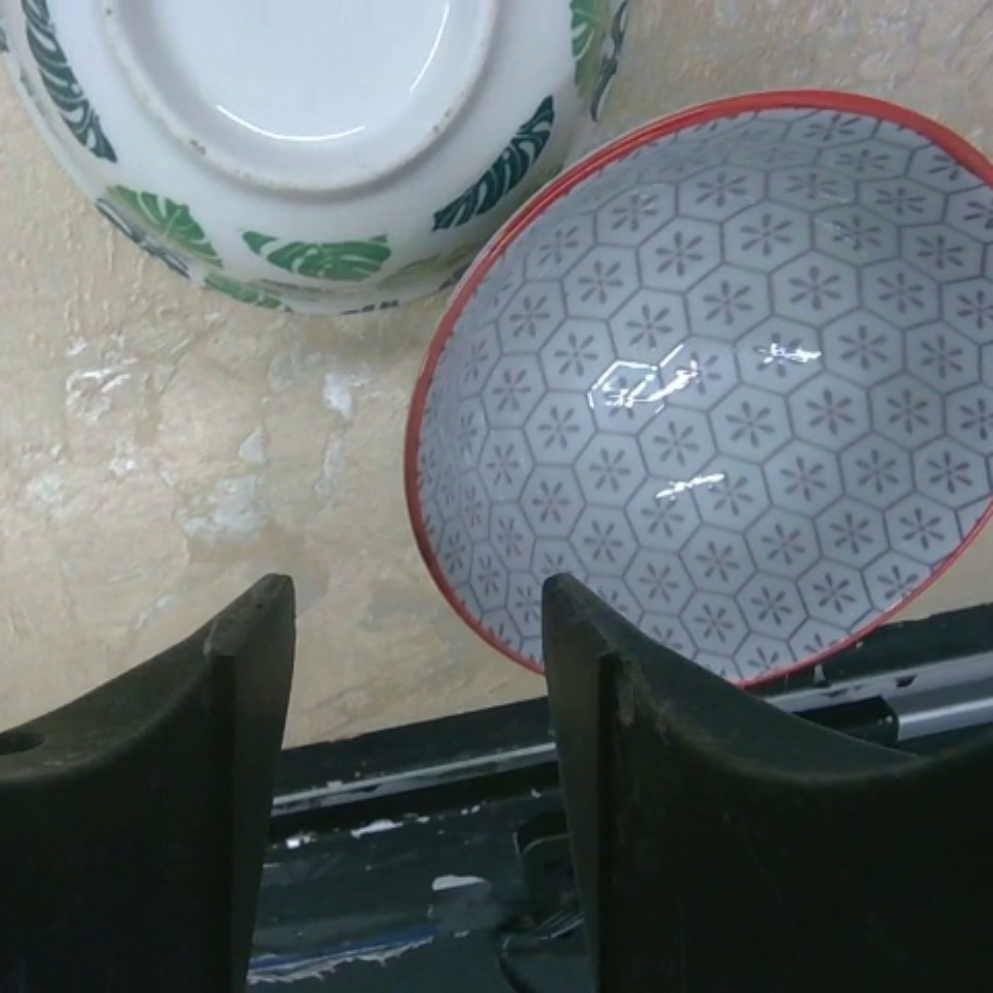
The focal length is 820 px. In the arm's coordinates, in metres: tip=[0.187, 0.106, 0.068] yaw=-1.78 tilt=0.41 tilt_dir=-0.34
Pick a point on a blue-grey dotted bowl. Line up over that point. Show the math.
Blue-grey dotted bowl: at (733, 383)
Going straight down, the gripper lands at: (415, 581)
Error right in the picture ≈ 0.074 m
Error up in the picture ≈ 0.024 m
Picture right, in the arm's axes = (cos(yaw), sin(yaw)) = (cos(-1.78), sin(-1.78)) = (-0.208, -0.978)
Picture up, in the arm's axes = (-sin(yaw), cos(yaw)) = (0.978, -0.208)
Move = error right × picture right + error up × picture up = 0.074 × (-0.208, -0.978) + 0.024 × (0.978, -0.208) = (0.008, -0.077) m
Goal = tip + move = (0.187, 0.106) + (0.008, -0.077) = (0.195, 0.029) m
Length of the move = √(0.008² + (-0.077)²) = 0.077 m
Already lined up (within 0.02 m)? 0.077 ≥ 0.02, so no
